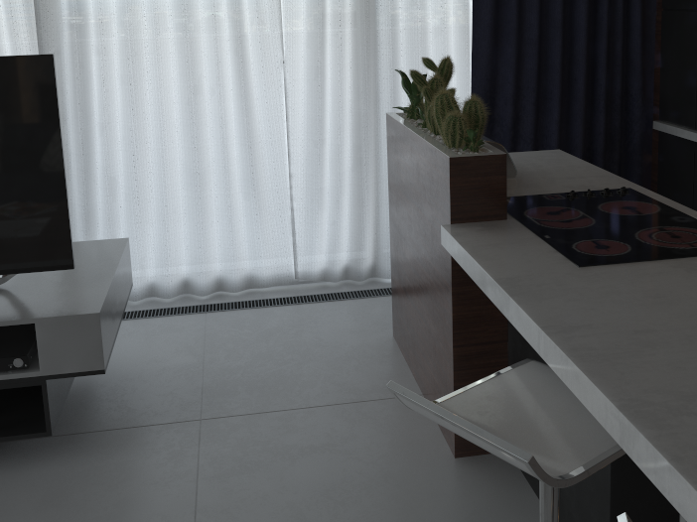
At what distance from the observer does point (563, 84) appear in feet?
14.3

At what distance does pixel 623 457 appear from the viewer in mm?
2051

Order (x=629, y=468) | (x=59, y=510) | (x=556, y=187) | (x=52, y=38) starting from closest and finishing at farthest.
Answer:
(x=629, y=468) < (x=59, y=510) < (x=556, y=187) < (x=52, y=38)

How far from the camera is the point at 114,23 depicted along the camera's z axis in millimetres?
4013

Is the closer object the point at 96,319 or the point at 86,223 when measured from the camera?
the point at 96,319

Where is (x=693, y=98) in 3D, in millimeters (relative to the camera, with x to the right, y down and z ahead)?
(1622, -757, 4001)

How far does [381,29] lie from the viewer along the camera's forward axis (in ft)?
13.7

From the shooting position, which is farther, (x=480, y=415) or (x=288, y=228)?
(x=288, y=228)

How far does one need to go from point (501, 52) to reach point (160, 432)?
94.7 inches

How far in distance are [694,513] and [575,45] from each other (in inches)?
133

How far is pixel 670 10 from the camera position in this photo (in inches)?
162

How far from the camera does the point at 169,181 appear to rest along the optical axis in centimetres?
421

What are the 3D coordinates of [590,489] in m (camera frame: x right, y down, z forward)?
(0.59, 0.55, 2.19)

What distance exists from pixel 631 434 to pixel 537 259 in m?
0.88

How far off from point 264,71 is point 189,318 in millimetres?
1202

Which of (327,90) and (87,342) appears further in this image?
(327,90)

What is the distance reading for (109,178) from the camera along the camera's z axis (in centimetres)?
417

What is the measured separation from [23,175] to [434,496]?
1612mm

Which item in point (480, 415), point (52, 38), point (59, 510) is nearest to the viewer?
point (480, 415)

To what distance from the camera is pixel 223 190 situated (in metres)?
4.26

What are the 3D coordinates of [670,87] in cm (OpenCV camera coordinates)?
(159, -85, 420)

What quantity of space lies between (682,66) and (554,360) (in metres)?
2.83

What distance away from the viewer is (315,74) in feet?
13.5
